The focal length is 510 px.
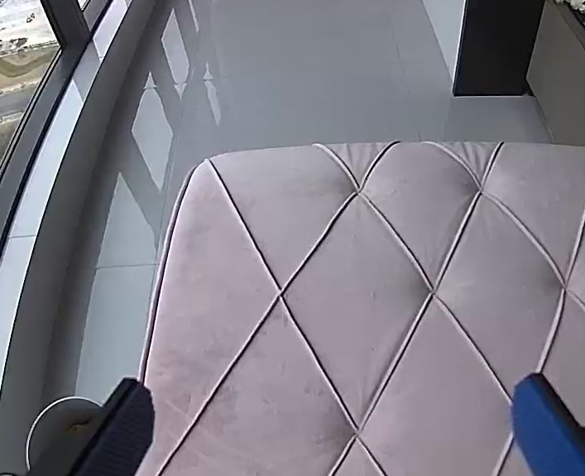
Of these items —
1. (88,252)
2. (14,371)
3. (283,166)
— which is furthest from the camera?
(88,252)

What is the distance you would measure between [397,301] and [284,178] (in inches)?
8.69

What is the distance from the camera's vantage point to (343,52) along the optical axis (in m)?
1.82

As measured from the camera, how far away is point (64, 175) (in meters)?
1.39

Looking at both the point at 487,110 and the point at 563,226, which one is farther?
the point at 487,110

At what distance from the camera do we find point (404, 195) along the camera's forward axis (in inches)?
24.16

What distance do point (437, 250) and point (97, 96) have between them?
1417 millimetres

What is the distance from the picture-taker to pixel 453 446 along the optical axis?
1.440 feet

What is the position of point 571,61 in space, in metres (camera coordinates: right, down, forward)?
(0.757, -0.495, 1.208)

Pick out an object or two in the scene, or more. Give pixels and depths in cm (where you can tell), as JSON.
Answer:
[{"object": "small round white bin", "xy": [56, 423]}, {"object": "floor-to-ceiling window", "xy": [23, 59]}, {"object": "pink tufted ottoman", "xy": [412, 340], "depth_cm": 50.7}]

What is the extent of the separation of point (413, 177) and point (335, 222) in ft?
0.39

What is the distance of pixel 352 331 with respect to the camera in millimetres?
522

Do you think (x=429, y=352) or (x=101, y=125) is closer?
(x=429, y=352)

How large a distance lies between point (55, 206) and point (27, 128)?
0.33 m

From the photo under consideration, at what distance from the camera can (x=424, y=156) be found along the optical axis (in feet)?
2.12

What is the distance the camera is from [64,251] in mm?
1358

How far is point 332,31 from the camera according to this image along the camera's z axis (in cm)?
191.1

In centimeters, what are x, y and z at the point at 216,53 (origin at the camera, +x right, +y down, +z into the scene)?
(-30.3, -71.2, 189.3)
